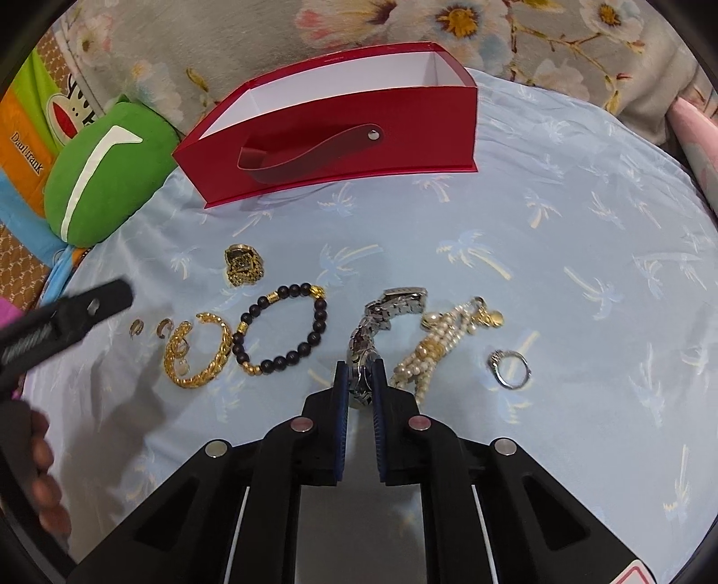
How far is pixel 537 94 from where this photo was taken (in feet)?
0.924

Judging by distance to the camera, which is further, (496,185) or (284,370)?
(496,185)

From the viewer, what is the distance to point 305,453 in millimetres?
68

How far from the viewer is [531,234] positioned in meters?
0.182

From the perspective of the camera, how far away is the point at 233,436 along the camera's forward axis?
0.132 m

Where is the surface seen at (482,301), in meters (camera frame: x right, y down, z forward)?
(0.072, 0.000, 0.154)

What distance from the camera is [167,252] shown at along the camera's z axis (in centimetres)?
26.2

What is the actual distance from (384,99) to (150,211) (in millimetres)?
417

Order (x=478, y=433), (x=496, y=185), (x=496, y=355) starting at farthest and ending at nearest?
(x=496, y=185) > (x=496, y=355) > (x=478, y=433)

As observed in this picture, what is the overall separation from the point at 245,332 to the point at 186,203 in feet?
0.930

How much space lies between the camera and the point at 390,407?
8.7 cm

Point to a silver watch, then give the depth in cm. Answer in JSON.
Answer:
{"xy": [366, 342], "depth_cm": 14.7}

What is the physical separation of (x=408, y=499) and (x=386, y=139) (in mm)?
269

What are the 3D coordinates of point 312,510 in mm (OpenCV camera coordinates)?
(-23, 99, 104)

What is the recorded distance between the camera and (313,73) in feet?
1.111

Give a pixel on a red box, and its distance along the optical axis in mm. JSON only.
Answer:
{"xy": [341, 135], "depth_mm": 215}

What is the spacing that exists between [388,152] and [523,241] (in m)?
0.149

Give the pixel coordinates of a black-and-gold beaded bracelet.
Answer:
[281,330]

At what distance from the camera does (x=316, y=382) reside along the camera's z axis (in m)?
0.145

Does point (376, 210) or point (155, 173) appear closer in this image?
point (376, 210)
